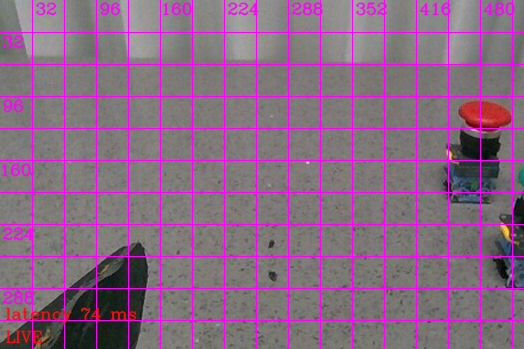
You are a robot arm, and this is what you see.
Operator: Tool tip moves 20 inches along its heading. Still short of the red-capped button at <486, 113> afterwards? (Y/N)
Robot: N.
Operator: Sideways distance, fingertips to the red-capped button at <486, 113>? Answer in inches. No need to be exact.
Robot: Right 5 inches.
